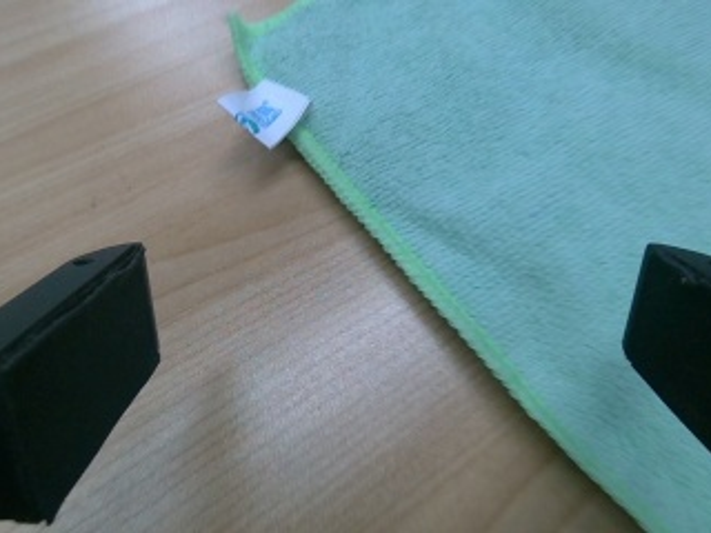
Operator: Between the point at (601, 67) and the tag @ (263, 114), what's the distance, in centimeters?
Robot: Roughly 12.5 centimeters.
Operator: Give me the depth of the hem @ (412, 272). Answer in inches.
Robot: It's about 5.4 inches away.
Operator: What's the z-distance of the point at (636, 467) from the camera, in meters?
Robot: It's roughly 0.114 meters from the lens.
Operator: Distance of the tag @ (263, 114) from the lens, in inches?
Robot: Roughly 6.1 inches.
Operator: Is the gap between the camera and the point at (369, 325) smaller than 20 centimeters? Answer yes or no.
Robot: yes
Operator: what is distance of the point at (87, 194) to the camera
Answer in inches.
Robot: It's about 5.8 inches away.
